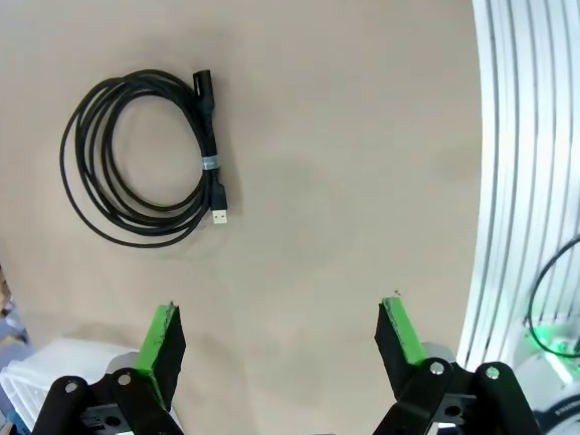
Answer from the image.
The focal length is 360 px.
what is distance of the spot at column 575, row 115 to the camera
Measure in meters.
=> About 0.367 m.
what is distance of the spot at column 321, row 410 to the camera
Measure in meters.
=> About 0.389 m.
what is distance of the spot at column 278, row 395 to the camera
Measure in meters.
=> About 0.390 m.
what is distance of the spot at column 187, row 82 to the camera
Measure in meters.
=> About 0.290 m.
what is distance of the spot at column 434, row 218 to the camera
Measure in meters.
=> About 0.298 m.
